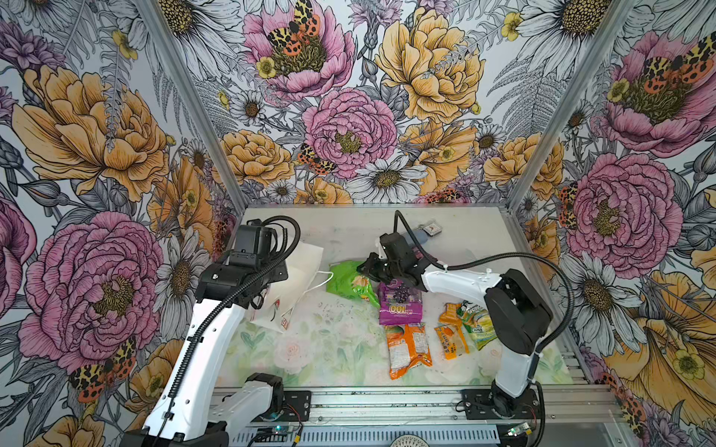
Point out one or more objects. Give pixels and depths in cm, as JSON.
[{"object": "orange white snack packet", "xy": [408, 346], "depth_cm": 81.5}, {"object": "small orange snack packet", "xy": [451, 336], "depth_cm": 86.2}, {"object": "small white tag card", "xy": [432, 229], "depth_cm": 112.5}]
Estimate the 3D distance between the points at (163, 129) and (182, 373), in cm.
68.4
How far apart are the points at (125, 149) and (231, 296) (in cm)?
50.2
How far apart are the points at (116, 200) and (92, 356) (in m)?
0.330
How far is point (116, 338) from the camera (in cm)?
63.6
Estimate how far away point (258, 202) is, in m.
1.248
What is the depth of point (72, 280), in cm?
54.1
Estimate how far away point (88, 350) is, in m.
0.573
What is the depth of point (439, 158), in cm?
109.4
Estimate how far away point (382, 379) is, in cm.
80.2
